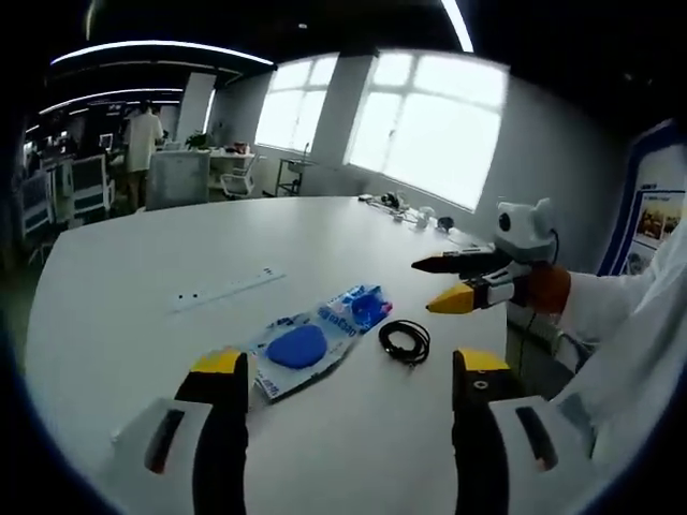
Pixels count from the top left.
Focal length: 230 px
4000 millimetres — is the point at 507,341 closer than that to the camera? yes
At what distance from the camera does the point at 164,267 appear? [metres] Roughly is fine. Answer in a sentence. The camera sees the point at 164,267 at a depth of 0.41 metres.
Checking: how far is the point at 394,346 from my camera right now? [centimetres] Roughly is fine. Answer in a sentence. Along the camera's viewing axis, the point at 394,346 is 39 centimetres out.
